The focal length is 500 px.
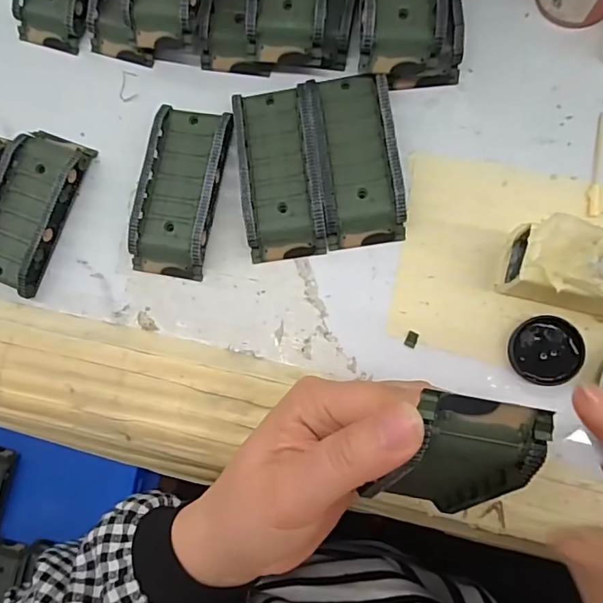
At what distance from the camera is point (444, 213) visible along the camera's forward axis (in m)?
0.290

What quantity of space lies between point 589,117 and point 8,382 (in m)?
0.363

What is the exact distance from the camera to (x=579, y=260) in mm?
250

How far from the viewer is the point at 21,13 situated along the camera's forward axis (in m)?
0.315

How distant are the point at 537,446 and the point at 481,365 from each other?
11.2 centimetres

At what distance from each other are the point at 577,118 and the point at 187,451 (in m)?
0.285

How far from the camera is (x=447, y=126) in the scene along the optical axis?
0.300 meters

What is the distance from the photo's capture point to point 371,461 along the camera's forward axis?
0.162 m

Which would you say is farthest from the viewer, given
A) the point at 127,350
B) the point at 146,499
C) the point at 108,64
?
the point at 108,64

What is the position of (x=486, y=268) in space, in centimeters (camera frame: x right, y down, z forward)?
(10.1, -1.7, 28.5)

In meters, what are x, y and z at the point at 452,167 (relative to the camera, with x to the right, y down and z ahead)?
(0.084, -0.075, 0.296)

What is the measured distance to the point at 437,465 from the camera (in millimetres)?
231

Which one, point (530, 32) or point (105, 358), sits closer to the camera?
point (105, 358)

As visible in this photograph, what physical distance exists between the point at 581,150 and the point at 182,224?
8.86 inches

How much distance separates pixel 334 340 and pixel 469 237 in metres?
0.094

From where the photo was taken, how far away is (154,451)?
273 millimetres

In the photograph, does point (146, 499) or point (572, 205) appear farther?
point (572, 205)

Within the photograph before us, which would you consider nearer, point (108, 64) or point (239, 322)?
point (239, 322)

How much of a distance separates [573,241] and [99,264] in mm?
256

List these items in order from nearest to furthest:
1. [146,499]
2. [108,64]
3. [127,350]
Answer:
[146,499]
[127,350]
[108,64]

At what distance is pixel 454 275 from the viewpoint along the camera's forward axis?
28.5cm

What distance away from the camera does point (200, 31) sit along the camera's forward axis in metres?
0.299

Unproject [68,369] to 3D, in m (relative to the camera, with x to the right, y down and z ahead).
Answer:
(-0.135, 0.040, 0.277)
